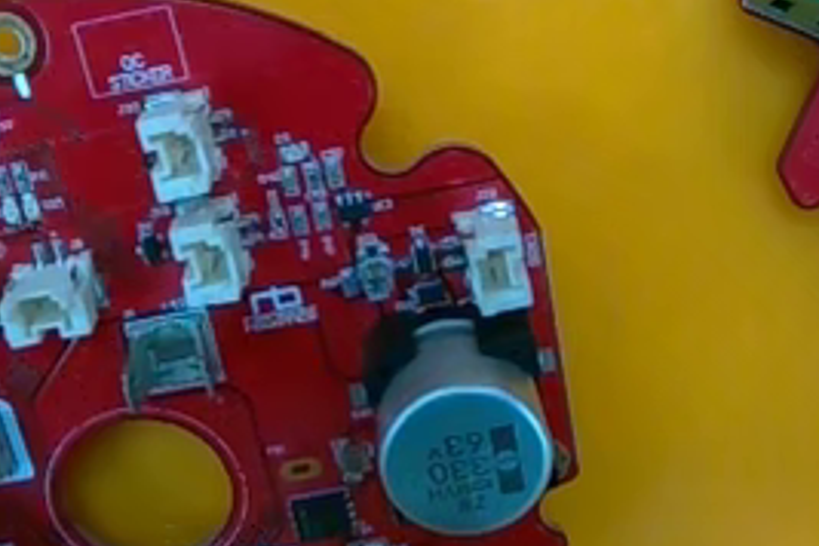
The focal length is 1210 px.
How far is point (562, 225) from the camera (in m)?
0.131
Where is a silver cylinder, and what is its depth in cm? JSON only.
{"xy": [455, 437], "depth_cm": 10.9}
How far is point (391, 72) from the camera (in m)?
0.128
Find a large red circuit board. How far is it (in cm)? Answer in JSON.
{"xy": [286, 397], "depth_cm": 12.5}
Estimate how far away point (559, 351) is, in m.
0.124
